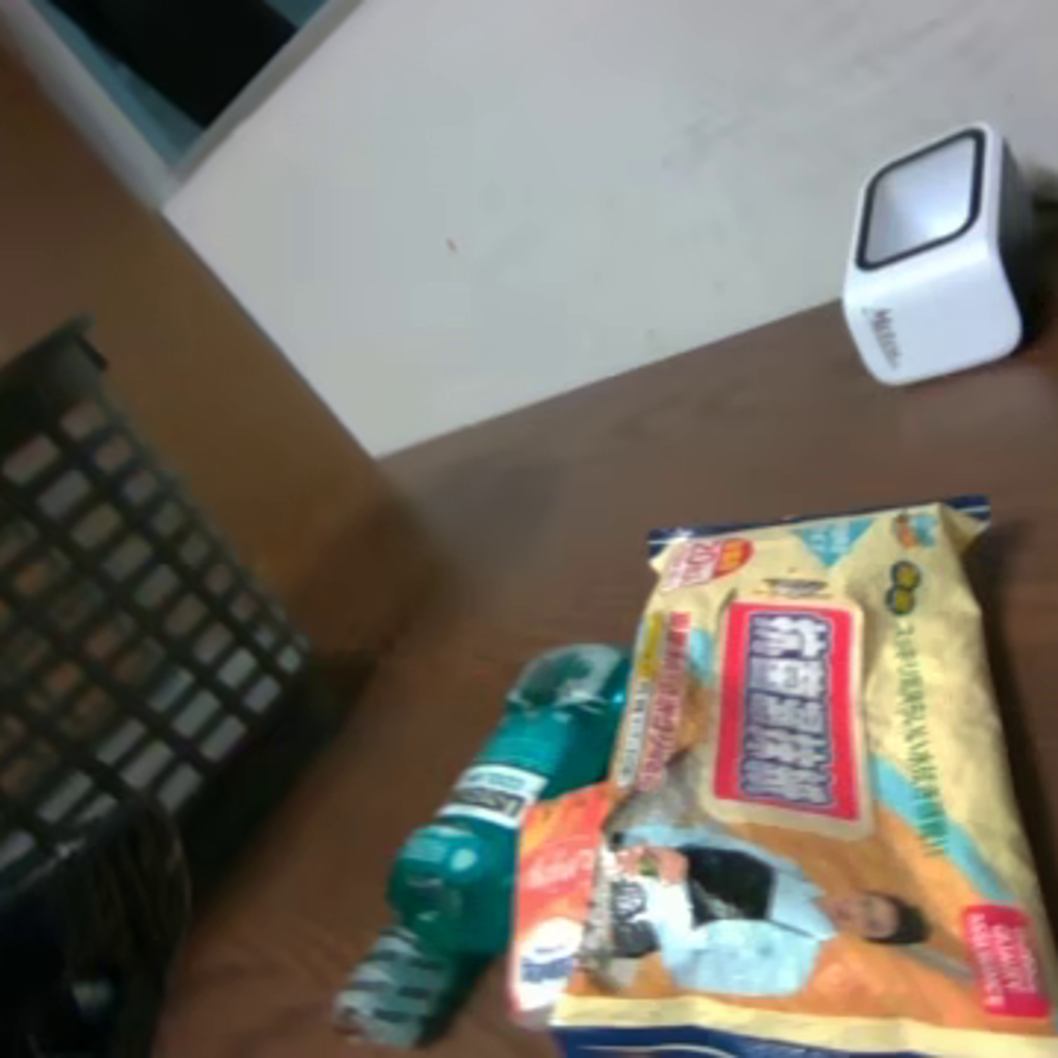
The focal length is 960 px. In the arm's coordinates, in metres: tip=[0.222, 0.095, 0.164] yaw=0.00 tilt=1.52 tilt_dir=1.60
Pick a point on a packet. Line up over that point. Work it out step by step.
Packet: at (809, 891)
Spot straight below the gripper: below the picture
Offset right in the picture: about -0.034 m
Offset up in the picture: about 0.103 m
Picture right, in the arm's axes = (cos(yaw), sin(yaw)) = (cos(0.00), sin(0.00)) = (1.000, 0.000)
Picture up, in the arm's axes = (-sin(yaw), cos(yaw)) = (0.000, 1.000)
Move = offset right * picture right + offset up * picture up = -0.034 * (1.000, 0.000) + 0.103 * (0.000, 1.000) = (-0.034, 0.103) m
Target = tip + move = (0.222, 0.095) + (-0.034, 0.103) = (0.188, 0.198) m
Distance to move = sqrt((-0.034)^2 + 0.103^2) = 0.108 m
Lined up already (within 0.02 m)? 0.108 >= 0.02, so no
